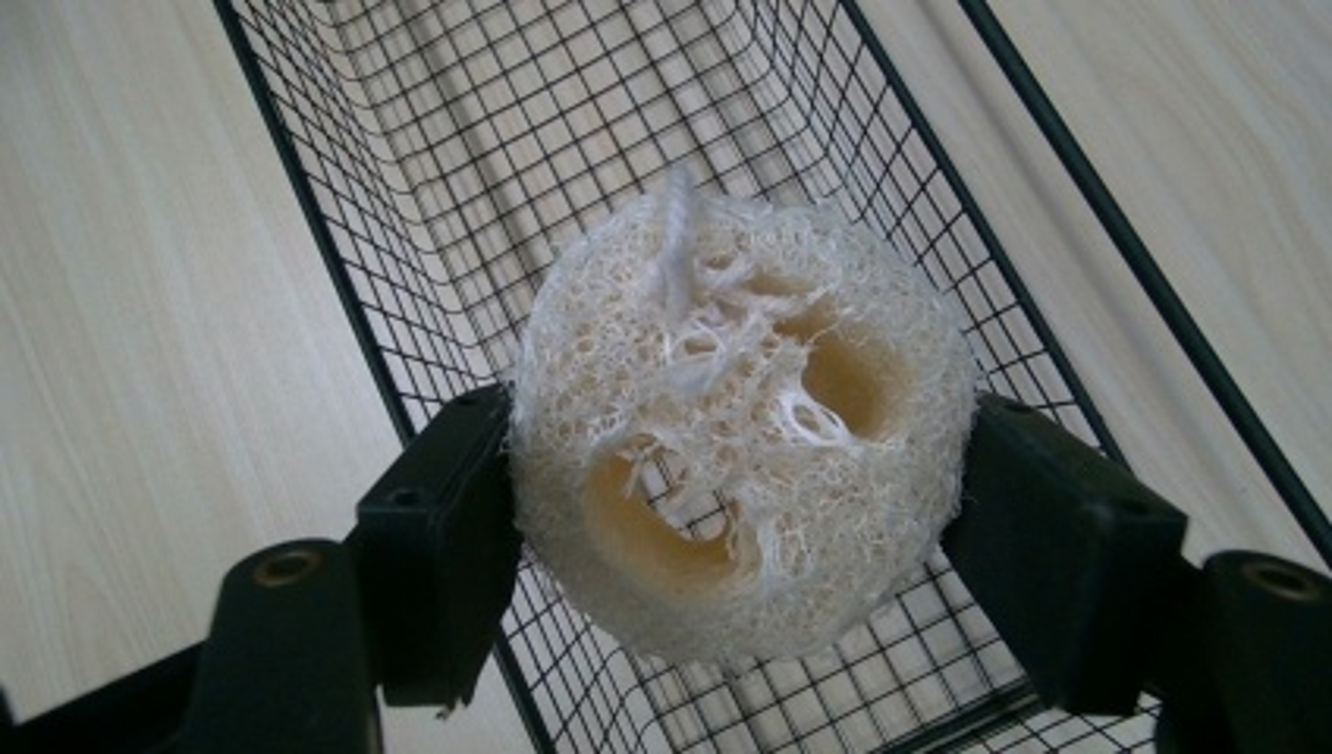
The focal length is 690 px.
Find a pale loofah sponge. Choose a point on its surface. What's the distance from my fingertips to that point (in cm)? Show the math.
Where the fingertips would meet: at (718, 416), depth ≈ 11.2 cm
Pale loofah sponge: at (746, 356), depth ≈ 7.4 cm
Forward = object depth - fingertip depth = 7.4 - 11.2 = -3.8 cm
Right of the fingertips ≈ 0.0 cm
Down from the fingertips ≈ -0.9 cm
Total distance = sqrt(forward^2 + right^2 + down^2) = sqrt((-3.8)^2 + 0.0^2 + (-0.9)^2) = 3.9 cm
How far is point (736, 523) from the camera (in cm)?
7.6
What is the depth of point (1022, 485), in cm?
7.7
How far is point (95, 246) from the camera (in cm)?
26.9
